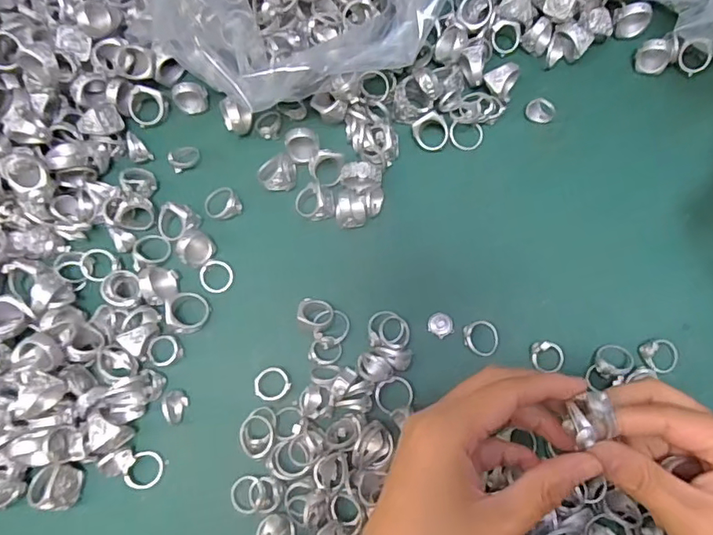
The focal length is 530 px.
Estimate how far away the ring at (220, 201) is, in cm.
37.9
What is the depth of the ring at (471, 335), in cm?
34.9
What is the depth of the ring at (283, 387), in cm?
34.2
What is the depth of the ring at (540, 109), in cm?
39.3
